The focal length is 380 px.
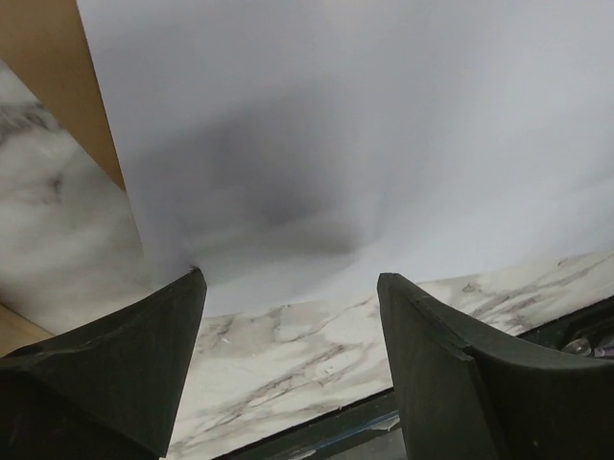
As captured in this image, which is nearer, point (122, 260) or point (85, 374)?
point (85, 374)

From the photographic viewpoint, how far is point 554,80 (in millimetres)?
129

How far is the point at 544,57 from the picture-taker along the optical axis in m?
0.121

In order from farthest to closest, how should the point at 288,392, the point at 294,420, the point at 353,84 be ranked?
1. the point at 294,420
2. the point at 288,392
3. the point at 353,84

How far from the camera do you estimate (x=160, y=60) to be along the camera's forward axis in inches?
3.49

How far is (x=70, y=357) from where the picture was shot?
0.217ft

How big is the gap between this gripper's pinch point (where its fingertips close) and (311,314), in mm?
52

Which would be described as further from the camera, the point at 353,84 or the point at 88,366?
the point at 353,84

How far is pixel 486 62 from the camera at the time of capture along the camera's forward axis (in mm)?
116

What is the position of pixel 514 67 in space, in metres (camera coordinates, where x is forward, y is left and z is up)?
(0.120, -0.067, 0.054)

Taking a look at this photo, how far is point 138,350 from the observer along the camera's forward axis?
90 millimetres

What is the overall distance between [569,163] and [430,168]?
0.075 metres

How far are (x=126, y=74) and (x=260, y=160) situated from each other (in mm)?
43

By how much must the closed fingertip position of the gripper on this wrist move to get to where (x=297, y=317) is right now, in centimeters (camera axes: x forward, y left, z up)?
(4.5, 0.0, -2.4)

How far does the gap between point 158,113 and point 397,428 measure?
0.444 meters

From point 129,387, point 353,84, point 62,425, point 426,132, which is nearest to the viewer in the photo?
point 62,425

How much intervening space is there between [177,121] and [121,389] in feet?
0.221

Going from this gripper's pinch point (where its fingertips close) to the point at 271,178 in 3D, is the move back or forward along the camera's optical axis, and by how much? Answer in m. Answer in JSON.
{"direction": "back", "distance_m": 0.026}

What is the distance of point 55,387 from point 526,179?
18.1 cm

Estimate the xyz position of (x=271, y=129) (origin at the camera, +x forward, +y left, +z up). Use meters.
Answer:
(0.111, 0.011, 0.031)

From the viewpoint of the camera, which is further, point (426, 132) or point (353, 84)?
point (426, 132)

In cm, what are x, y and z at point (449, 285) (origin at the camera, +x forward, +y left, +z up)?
(21.8, -8.2, -2.9)

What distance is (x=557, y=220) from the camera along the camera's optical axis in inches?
7.94

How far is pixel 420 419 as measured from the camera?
0.099m

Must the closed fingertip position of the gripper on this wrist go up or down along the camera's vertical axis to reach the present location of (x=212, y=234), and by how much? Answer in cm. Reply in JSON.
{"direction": "up", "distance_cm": 1.9}

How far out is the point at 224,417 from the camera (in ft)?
0.857
